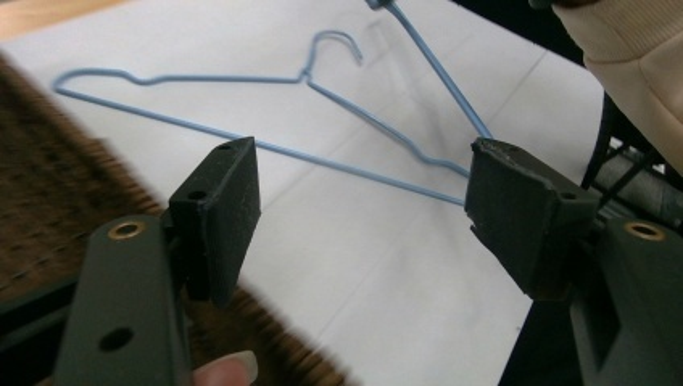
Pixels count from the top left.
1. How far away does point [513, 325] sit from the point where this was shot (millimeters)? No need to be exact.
251 mm
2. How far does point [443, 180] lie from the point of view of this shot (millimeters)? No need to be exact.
318 mm
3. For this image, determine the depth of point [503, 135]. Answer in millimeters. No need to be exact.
369 mm
